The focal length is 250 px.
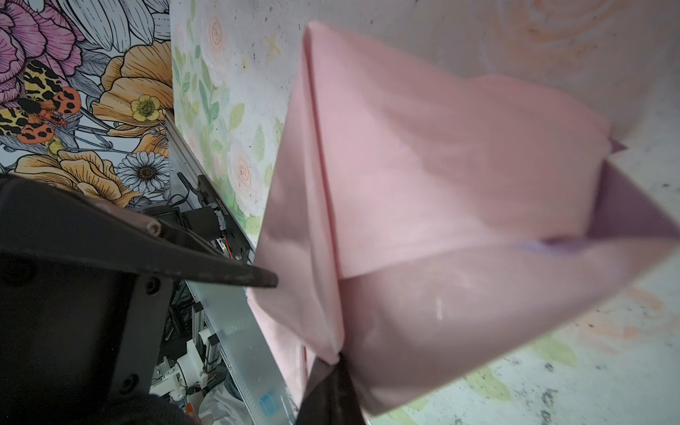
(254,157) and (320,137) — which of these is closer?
(320,137)

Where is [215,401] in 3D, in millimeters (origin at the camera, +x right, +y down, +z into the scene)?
(-488, 690, 918)

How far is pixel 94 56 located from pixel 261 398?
2.468 feet

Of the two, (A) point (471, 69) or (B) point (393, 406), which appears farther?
(A) point (471, 69)

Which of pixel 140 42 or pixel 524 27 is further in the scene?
pixel 140 42

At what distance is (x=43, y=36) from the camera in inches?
15.81

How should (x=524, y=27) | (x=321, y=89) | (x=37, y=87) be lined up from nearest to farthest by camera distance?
(x=321, y=89) → (x=524, y=27) → (x=37, y=87)

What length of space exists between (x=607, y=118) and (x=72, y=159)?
81.7 cm

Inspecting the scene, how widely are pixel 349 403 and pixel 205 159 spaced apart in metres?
0.52

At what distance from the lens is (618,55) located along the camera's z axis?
12.0 cm

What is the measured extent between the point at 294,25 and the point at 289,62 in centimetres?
3.0

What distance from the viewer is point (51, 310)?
3.15 inches

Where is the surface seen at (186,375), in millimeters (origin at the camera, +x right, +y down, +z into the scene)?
(-591, 586, 900)

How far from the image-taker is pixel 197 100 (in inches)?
17.44

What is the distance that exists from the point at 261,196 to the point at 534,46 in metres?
0.32

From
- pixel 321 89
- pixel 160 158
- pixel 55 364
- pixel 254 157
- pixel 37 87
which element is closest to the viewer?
pixel 321 89

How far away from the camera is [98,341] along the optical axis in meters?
0.10

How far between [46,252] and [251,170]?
0.32 meters

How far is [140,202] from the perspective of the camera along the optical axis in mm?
681

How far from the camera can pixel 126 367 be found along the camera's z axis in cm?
10.1

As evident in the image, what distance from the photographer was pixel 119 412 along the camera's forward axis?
0.306 feet

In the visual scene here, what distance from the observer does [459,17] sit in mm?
157

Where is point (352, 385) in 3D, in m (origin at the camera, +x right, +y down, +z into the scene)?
(0.004, 0.049, 0.073)
